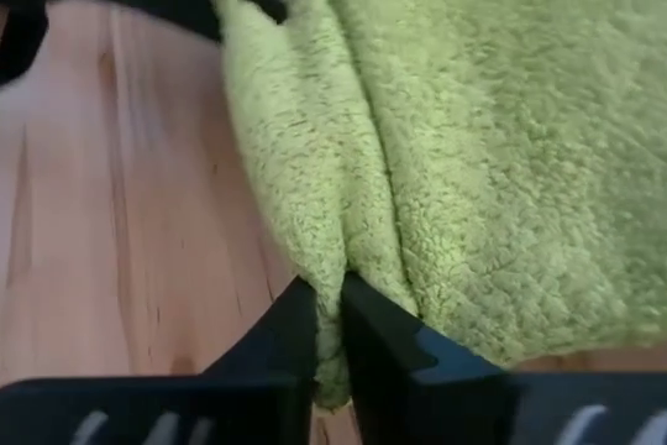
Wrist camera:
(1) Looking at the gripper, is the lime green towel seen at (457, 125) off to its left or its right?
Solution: Right
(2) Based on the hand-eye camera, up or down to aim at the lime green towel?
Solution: Up
